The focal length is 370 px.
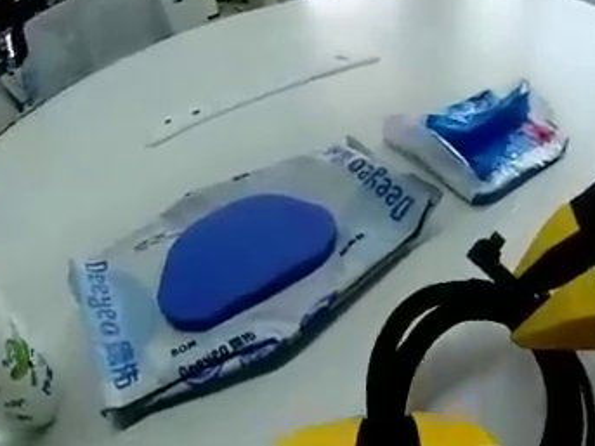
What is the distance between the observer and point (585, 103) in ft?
1.027

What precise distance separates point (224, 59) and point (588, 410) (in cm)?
58.8

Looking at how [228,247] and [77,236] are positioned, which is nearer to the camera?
[228,247]

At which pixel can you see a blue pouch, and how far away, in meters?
(483, 139), 0.243 meters

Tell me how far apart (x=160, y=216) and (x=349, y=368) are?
0.532ft

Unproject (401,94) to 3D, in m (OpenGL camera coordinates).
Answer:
(0.100, 0.132, -0.346)

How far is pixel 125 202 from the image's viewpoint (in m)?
0.292

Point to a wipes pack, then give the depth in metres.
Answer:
(247, 269), 0.195 metres

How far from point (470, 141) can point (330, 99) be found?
0.532 ft

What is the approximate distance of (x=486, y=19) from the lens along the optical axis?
589mm

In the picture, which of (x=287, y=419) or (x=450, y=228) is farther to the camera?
(x=450, y=228)

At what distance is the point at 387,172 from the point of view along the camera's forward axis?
22.0cm

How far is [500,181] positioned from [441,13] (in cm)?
60.2

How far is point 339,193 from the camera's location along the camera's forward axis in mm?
229

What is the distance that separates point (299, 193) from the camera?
0.236m

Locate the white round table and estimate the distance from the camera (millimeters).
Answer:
(304,51), 490 millimeters

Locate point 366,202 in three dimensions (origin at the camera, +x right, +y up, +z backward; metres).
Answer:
(0.042, 0.013, -0.219)

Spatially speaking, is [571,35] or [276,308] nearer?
[276,308]

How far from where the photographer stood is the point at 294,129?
322mm

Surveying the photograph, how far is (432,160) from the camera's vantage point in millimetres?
235
